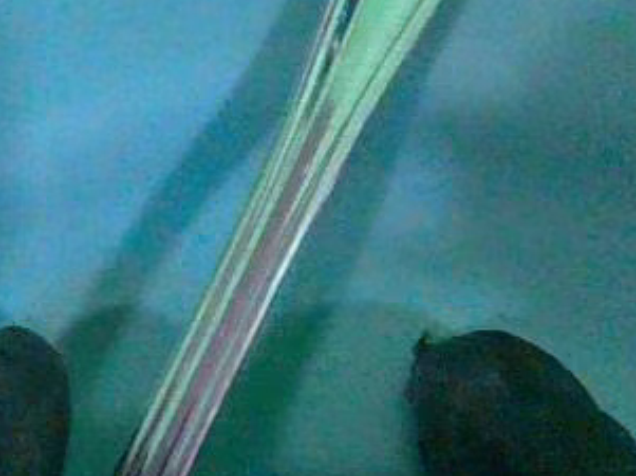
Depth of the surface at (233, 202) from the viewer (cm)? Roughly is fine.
~10 cm
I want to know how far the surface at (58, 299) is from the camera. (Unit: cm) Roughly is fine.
~10 cm
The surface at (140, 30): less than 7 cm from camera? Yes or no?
no
